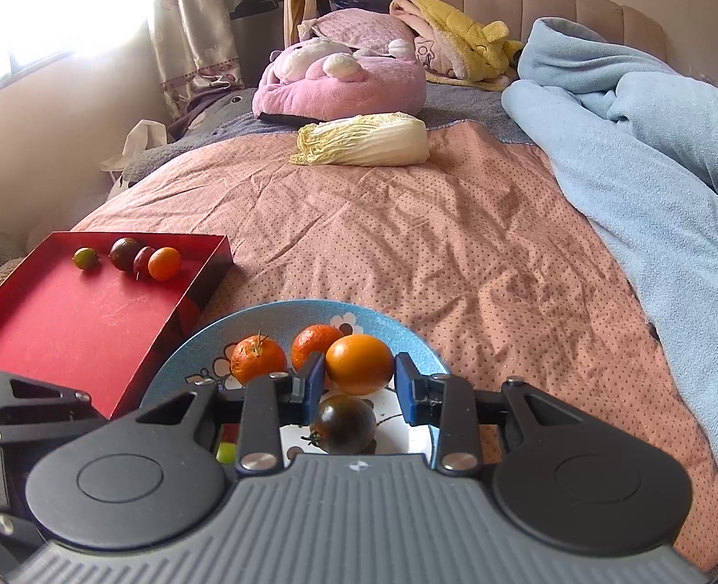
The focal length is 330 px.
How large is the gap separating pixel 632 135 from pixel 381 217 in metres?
0.381

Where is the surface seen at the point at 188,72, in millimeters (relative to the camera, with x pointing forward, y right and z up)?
(1214, -815, 1032)

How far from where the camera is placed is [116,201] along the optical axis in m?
0.452

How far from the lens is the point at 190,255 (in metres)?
0.327

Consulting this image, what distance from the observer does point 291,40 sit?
42.64 inches

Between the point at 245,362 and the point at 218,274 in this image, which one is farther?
the point at 218,274

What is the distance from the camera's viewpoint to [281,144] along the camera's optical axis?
1.763ft

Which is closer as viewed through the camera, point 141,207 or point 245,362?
point 245,362

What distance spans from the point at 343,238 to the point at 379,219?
0.156 feet

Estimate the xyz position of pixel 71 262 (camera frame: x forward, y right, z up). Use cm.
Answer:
(33.8, -39.0, 3.5)

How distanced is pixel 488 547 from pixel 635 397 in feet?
0.775

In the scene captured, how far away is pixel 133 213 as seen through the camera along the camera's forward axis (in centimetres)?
41.4

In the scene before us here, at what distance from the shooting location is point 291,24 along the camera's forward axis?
1.085 metres

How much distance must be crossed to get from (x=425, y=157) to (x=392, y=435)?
376mm

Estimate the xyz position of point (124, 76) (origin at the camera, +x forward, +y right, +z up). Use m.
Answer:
(1.011, -1.057, 0.952)

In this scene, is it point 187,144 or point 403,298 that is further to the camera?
point 187,144

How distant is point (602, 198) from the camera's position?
28.8cm

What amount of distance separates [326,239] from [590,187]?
30.3 centimetres

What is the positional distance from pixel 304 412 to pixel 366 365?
41 millimetres

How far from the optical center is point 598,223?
0.949 ft

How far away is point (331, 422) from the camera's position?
0.174 m

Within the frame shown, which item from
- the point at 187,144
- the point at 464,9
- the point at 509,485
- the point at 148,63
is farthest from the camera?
the point at 464,9

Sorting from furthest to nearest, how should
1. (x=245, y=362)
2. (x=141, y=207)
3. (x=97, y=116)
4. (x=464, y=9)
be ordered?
(x=464, y=9)
(x=97, y=116)
(x=141, y=207)
(x=245, y=362)
